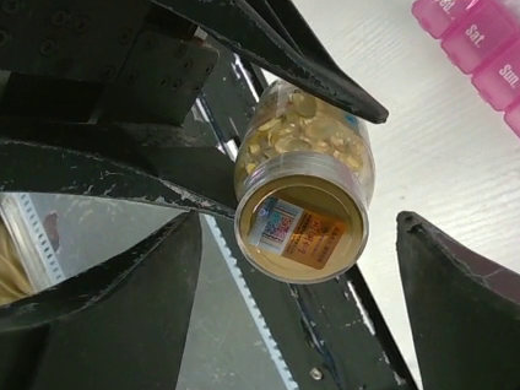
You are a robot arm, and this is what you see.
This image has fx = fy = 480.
Prompt: How far to go forward till I'm level with the jar? Answer in a sentence.
Response: Projected onto the approach axis, the distance from the fingertips to the jar comes to 0.005 m.

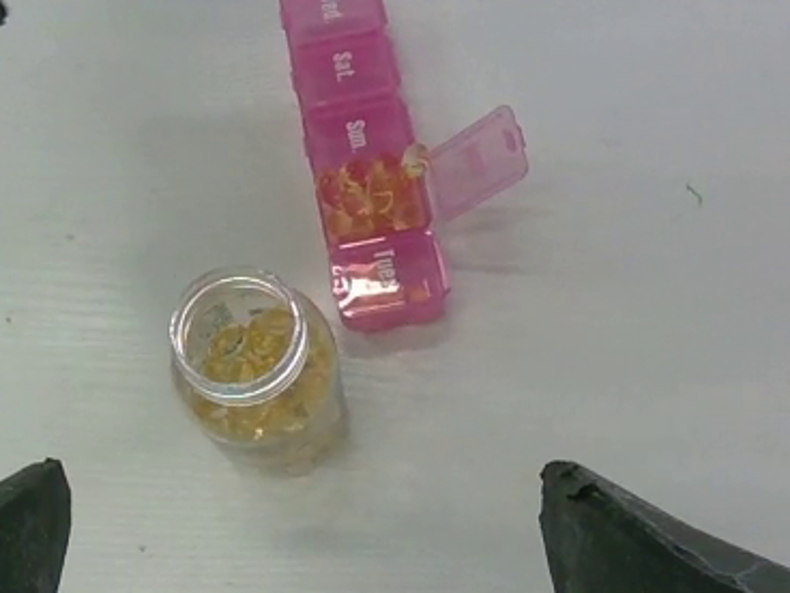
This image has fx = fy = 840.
Prompt: How far to go forward till I'm level with the pink pill organizer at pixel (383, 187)? Answer in a sentence.
Response: Projected onto the approach axis, the distance from the fingertips to the pink pill organizer comes to 0.163 m.

